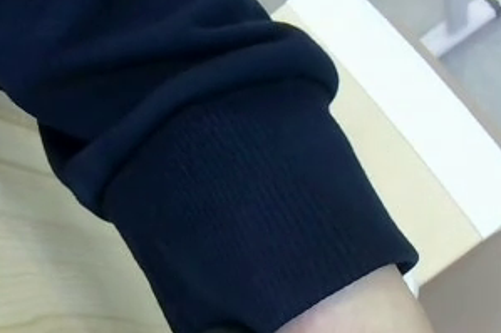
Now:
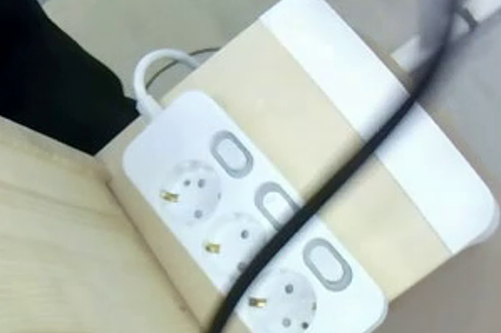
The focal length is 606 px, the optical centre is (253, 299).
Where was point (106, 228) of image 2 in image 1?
hidden
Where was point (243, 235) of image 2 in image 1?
hidden
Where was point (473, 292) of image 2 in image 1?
out of view
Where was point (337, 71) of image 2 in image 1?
[365, 54]
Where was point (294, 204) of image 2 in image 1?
hidden
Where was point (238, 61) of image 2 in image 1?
hidden
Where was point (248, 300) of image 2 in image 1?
hidden
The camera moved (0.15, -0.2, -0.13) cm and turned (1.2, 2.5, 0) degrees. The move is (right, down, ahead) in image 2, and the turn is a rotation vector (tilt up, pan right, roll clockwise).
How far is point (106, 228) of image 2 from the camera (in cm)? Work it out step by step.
Match in image 1: hidden, so can't triangulate
Depth by eye ≈ 34.7 cm
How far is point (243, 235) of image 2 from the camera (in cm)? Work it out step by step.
Match in image 1: hidden, so can't triangulate
Depth by eye ≈ 33.5 cm
